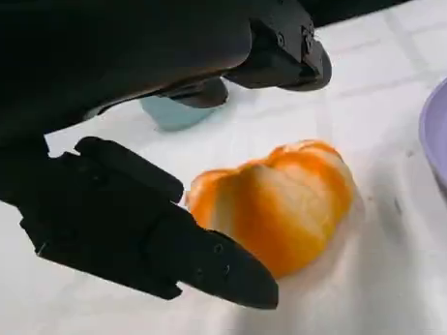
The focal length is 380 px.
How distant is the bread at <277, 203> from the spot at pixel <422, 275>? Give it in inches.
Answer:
About 3.1 inches, straight-line.
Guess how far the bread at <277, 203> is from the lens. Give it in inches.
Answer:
Looks like 7.3 inches.
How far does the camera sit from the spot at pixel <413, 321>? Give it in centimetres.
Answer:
It's roughly 16.2 centimetres from the lens.
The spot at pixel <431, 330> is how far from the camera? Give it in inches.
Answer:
About 6.2 inches from the camera.
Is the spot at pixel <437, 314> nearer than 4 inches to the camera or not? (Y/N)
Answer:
N
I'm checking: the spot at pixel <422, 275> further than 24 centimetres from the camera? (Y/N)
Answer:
N
